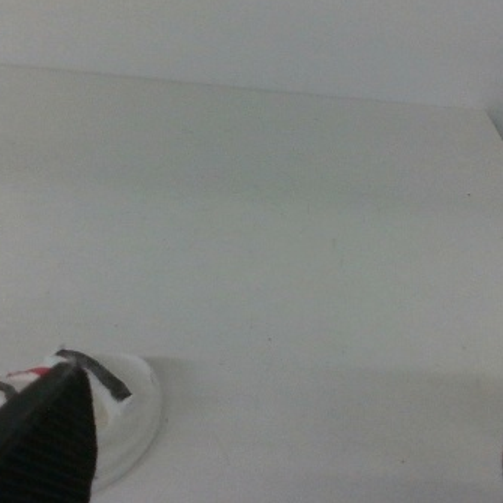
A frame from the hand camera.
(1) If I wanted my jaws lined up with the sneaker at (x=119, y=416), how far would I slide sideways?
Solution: left by 6.7 cm
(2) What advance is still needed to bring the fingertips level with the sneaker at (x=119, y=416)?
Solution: 14.1 cm
